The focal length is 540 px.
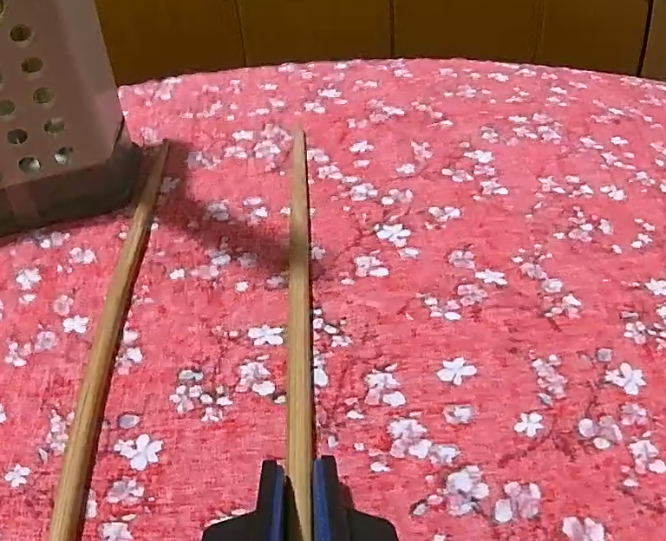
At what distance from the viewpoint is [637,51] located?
1.358 metres

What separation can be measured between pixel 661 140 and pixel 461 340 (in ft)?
0.702

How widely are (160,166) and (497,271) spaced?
16.0cm

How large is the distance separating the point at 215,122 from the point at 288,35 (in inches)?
44.00

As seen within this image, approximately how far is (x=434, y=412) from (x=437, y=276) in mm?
56

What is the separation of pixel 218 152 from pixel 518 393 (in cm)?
17.9

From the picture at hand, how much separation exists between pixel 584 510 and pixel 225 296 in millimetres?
130

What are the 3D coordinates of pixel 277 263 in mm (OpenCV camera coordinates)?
(-20, -3, 191)

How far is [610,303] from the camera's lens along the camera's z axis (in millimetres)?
171

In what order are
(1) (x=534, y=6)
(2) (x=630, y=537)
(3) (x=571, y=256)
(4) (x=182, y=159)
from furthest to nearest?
(1) (x=534, y=6) > (4) (x=182, y=159) > (3) (x=571, y=256) > (2) (x=630, y=537)

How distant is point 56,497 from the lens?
0.395 feet

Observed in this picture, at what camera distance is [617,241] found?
0.647ft

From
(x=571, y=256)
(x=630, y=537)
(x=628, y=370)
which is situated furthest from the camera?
(x=571, y=256)

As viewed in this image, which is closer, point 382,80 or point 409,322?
point 409,322

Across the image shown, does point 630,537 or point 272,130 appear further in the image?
point 272,130

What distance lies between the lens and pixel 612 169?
23.9 centimetres

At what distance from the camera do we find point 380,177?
0.230m

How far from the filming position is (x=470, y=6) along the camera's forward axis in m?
1.259

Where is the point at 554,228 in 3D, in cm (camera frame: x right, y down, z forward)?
(8.9, -1.9, 20.3)

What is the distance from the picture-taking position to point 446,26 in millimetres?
1294

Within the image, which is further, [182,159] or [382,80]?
[382,80]

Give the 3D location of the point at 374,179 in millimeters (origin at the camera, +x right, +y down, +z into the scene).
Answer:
(18, -40, 229)

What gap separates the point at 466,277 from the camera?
0.597ft
